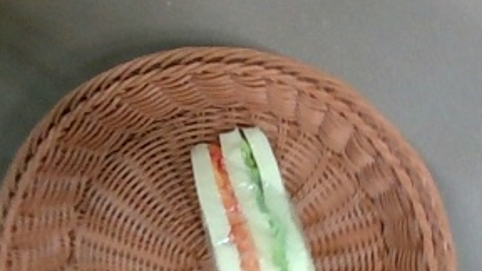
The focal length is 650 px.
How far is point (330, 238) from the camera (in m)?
0.430
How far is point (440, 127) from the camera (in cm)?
43.0
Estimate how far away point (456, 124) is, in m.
0.429
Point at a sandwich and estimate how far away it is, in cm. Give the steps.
Position in the image: (258, 245)
Edges: (214, 256), (301, 232)
Size in the image = sqrt((301 - 214)^2 + (256 - 232)^2) = 90 px
True size: about 5.0 cm
Distance = focal length * true size / size in the image = 650 * 5.0 / 90 = 36.1 cm
